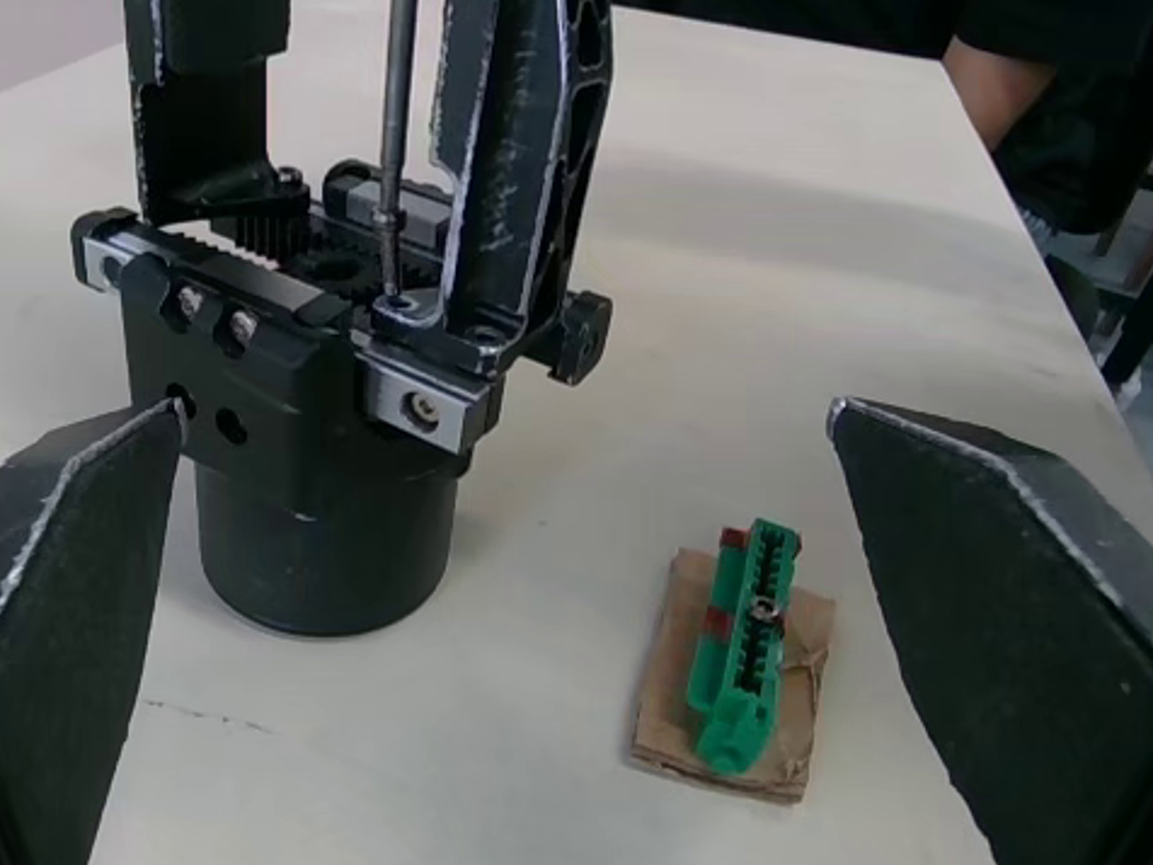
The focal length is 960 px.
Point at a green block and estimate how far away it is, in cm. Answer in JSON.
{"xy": [735, 677], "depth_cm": 14.9}
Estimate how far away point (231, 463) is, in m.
0.14
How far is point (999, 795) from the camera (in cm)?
7.3
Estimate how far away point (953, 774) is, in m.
0.08
